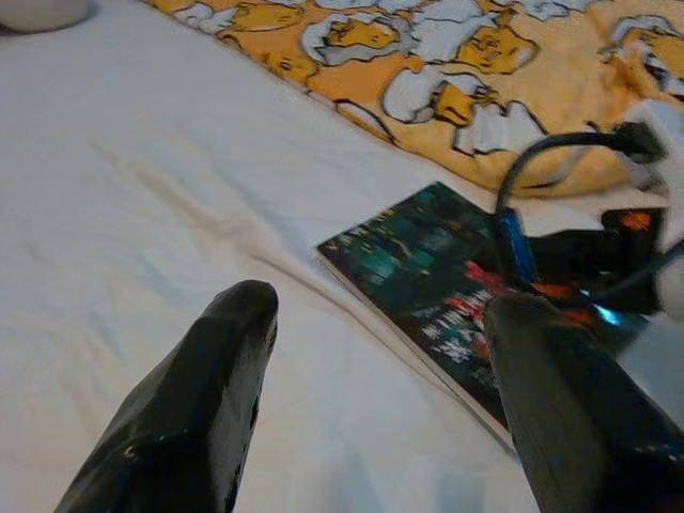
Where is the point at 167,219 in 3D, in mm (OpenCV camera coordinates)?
(-175, -36, 430)

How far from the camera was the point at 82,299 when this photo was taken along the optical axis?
367 millimetres

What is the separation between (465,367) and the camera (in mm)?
285

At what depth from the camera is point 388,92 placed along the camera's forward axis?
54.1 centimetres

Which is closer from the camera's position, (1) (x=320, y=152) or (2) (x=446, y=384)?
(2) (x=446, y=384)

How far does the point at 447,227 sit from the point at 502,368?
293 mm

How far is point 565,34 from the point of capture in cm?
60.6

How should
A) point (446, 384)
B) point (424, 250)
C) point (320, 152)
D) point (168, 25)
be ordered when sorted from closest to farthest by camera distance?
point (446, 384) → point (424, 250) → point (320, 152) → point (168, 25)

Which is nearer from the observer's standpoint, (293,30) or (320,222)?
(320,222)

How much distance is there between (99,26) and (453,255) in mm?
876

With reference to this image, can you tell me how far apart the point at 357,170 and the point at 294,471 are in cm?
29.4

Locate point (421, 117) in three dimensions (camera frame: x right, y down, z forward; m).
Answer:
(0.084, -0.155, 0.490)

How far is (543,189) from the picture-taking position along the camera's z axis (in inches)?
15.47

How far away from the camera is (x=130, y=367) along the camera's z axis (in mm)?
319

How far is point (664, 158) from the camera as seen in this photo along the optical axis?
21.4 centimetres

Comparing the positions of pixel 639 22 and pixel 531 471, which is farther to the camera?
pixel 639 22

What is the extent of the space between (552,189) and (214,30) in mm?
646

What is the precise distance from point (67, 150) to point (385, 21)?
50.5 centimetres

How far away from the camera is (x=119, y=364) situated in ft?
1.051

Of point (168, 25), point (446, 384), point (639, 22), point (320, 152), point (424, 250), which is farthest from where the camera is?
point (168, 25)

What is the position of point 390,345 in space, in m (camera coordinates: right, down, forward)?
(0.031, 0.063, 0.310)

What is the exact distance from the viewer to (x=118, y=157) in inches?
20.31

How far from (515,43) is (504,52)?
33mm
